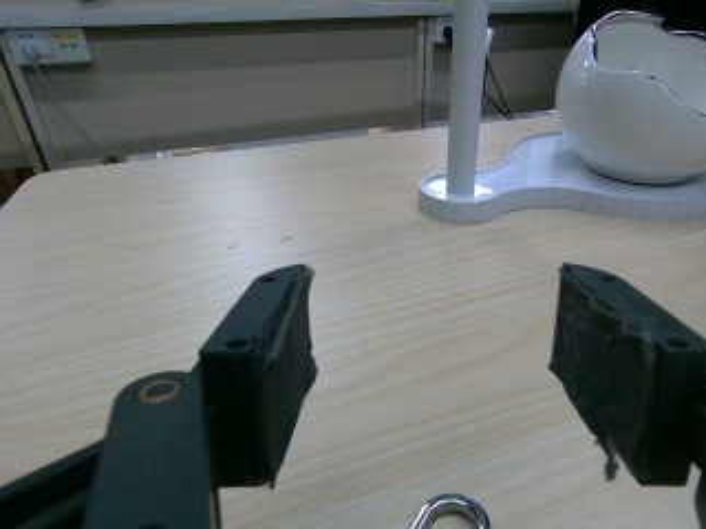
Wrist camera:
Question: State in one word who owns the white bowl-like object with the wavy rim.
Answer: Unknown

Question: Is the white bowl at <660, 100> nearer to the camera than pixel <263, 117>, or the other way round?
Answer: The white bowl at <660, 100>.

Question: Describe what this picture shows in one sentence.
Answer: Two black gripper fingers reach over a light wood-grain table, with a glossy white bowl-like vessel on a white stand at the back right and part of a shiny metal loop at the bottom edge.

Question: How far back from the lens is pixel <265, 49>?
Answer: 58.4 inches.

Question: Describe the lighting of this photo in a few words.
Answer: Soft, fairly even indoor lighting

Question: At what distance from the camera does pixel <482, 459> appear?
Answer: 6.3 inches.

